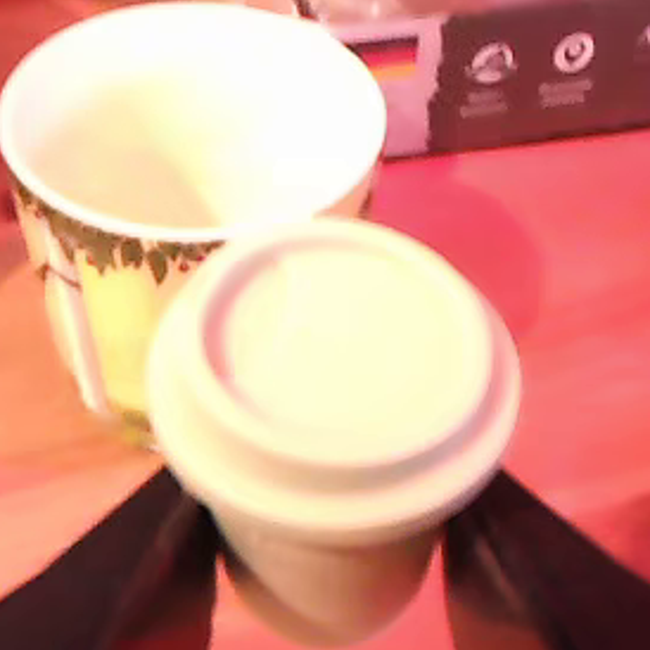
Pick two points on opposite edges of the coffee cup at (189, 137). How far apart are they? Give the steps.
Real span ≈ 8.5 cm
Opposite edges: (46, 285), (302, 21)
Span in the image = sqrt((302 - 46)^2 + (285 - 21)^2) = 368 px
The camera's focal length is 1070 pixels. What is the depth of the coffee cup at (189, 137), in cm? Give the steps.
Depth = focal length * real span / span in the image = 1070 * 8.5 / 368 = 24.7 cm
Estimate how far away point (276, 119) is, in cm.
26.1
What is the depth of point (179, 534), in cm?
10.2
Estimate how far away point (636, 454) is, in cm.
26.0
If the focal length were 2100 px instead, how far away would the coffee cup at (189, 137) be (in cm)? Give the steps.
Depth = focal length * real span / span in the image = 2100 * 8.5 / 368 = 48.5 cm
